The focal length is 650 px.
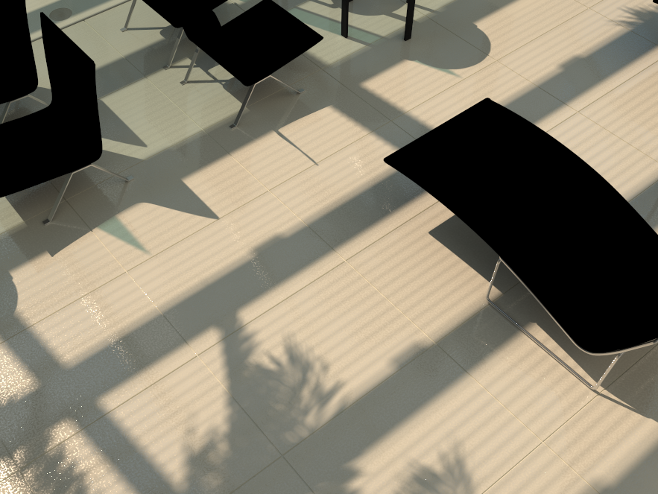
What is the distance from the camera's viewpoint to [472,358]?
372cm

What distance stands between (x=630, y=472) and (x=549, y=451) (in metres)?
0.42

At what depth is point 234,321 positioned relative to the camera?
3.90 meters

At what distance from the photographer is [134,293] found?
404 centimetres

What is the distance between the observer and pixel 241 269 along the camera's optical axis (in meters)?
4.18

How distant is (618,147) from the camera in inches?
194

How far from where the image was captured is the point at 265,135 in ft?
16.5

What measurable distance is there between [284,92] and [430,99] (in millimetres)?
1125

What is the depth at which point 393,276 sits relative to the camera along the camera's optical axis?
4.13m

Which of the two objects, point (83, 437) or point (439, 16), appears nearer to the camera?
point (83, 437)

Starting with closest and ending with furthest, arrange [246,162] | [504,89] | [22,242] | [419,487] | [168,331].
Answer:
1. [419,487]
2. [168,331]
3. [22,242]
4. [246,162]
5. [504,89]

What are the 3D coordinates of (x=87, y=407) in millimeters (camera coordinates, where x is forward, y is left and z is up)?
(3507, 1351, -886)

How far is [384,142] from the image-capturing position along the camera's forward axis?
4965 millimetres

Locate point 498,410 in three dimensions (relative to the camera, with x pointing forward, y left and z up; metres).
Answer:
(3.50, -0.94, -0.89)

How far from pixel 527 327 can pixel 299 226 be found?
1.60 metres

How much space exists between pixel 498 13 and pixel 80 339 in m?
4.43

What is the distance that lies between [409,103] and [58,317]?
301 centimetres

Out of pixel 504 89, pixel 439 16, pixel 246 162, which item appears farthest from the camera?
pixel 439 16

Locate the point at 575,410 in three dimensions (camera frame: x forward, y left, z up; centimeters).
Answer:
(350, -136, -89)

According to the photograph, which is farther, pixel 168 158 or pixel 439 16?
pixel 439 16

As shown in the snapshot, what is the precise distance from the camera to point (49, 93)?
5364 mm

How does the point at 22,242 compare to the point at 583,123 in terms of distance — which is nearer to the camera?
the point at 22,242

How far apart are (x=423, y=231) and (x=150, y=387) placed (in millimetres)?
2022
